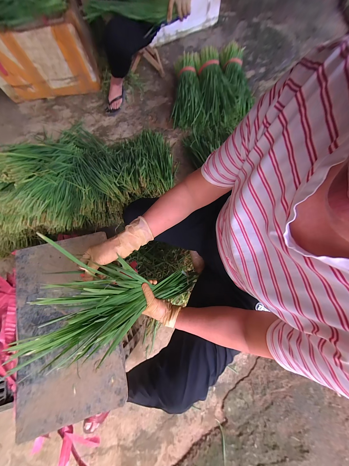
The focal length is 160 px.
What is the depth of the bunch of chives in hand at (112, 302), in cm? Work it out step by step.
Edge pixels: (37, 235), (194, 275)
Real size ≈ 37.5 cm
Apparent size = √((194 − 37)² + (275 − 235)²) = 162 px
Distance from the camera = focal length × real size ÷ apparent size = 160 × 37.5 ÷ 162 = 37.0 cm
